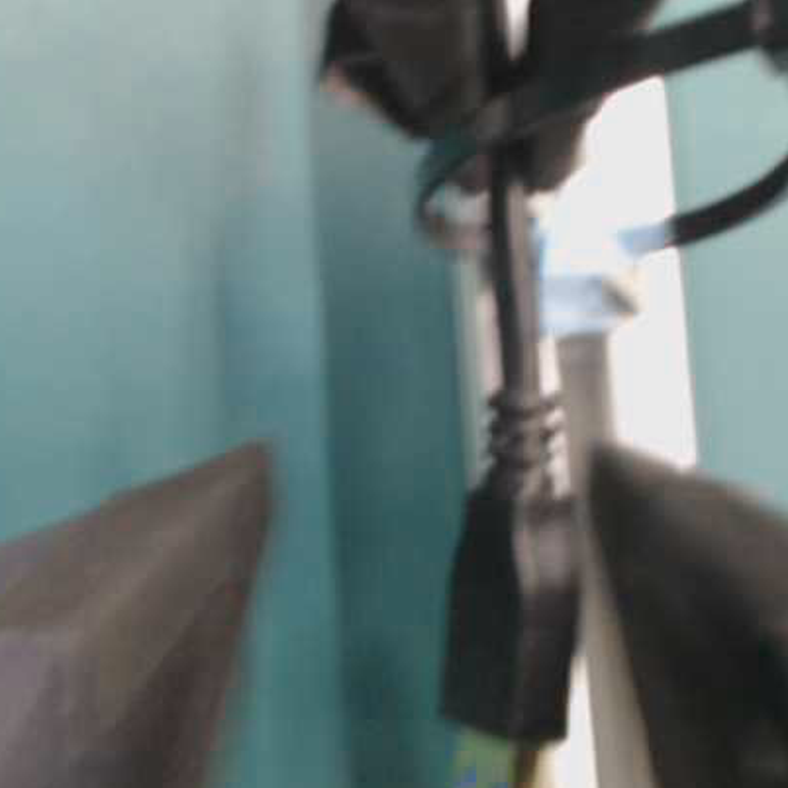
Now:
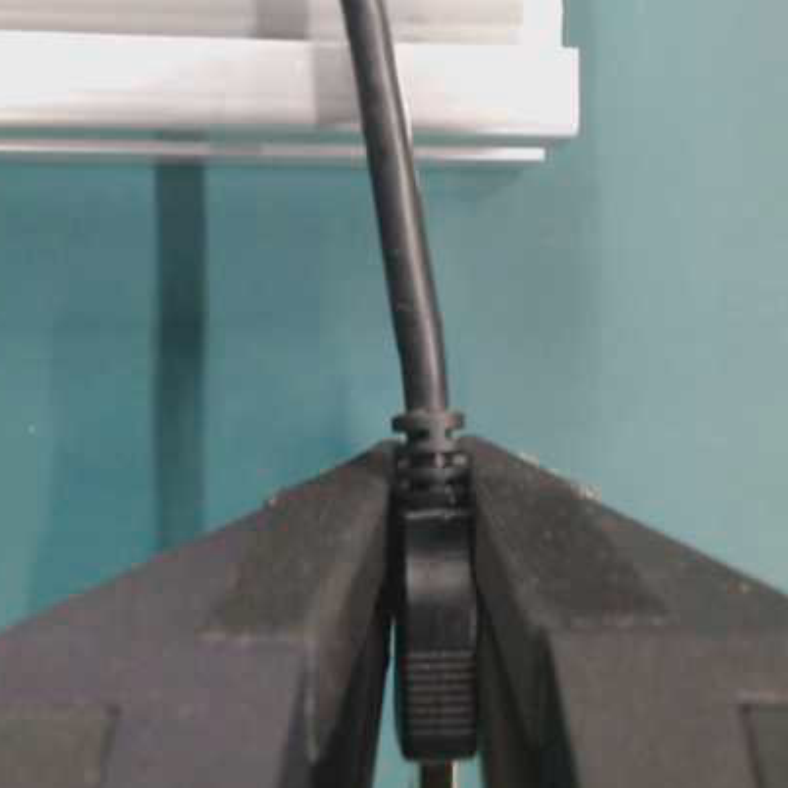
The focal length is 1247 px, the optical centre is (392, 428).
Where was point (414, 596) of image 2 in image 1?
moved
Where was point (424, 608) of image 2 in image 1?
moved
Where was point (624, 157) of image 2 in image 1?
out of view
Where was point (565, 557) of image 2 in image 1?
on the gripper
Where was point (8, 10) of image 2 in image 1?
out of view
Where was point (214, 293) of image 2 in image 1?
out of view
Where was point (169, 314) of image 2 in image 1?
out of view
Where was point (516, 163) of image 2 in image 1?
out of view
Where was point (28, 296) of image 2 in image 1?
out of view
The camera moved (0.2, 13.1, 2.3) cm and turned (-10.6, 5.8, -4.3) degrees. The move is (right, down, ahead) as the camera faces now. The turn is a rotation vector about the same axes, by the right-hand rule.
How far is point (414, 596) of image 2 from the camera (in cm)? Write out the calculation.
Match in image 1: it moved, so can't triangulate
Estimated depth ≈ 13.2 cm
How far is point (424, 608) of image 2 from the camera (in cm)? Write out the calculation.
Match in image 1: it moved, so can't triangulate
Estimated depth ≈ 13.2 cm
